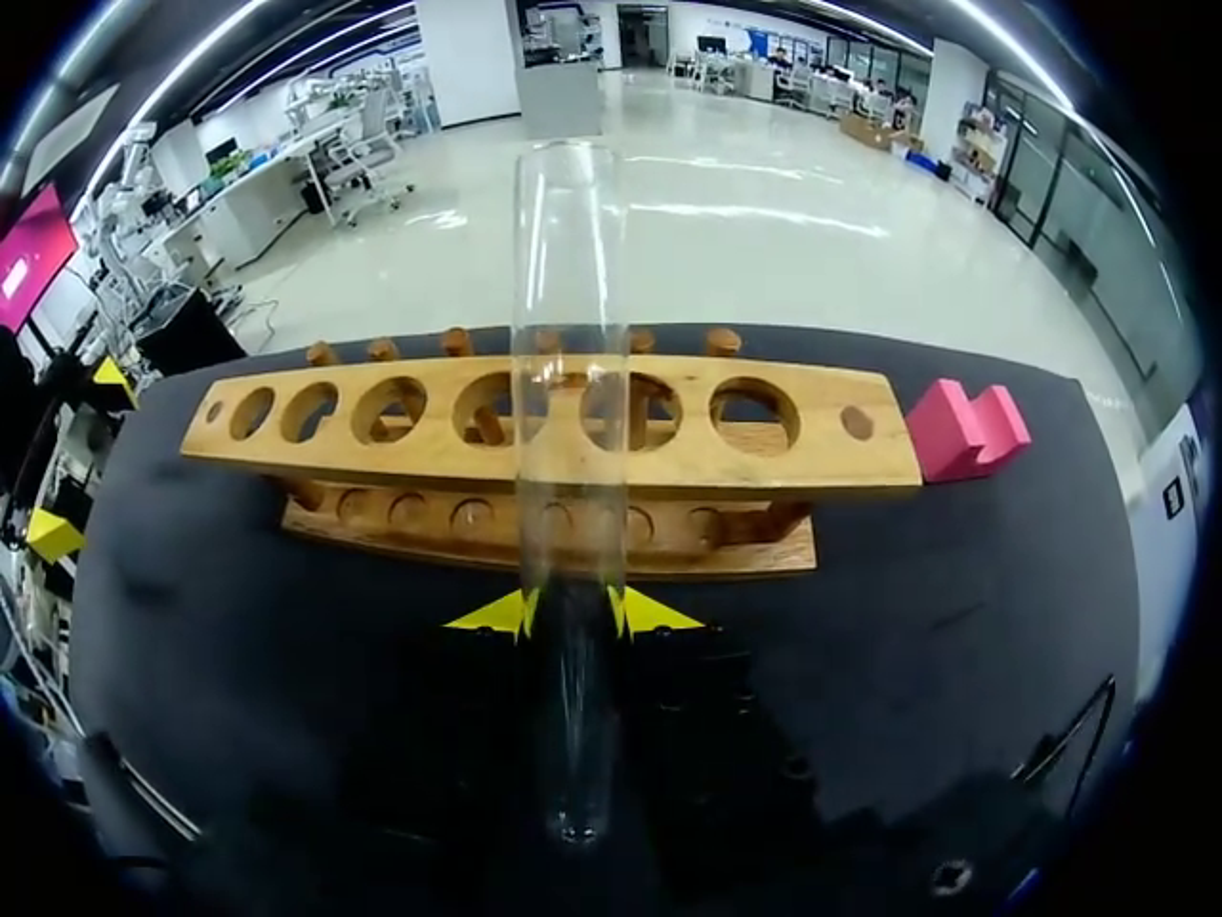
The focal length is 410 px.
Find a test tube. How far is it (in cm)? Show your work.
Location: (569, 333)
Edges: (518, 495), (625, 495)
Size in the image = 625 − 518 = 107 px
Real size ≈ 2.2 cm
Distance from the camera = focal length × real size ÷ size in the image = 410 × 2.2 ÷ 107 = 8.4 cm
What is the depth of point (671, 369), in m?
0.092
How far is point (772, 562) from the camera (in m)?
0.136
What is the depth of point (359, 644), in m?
0.134
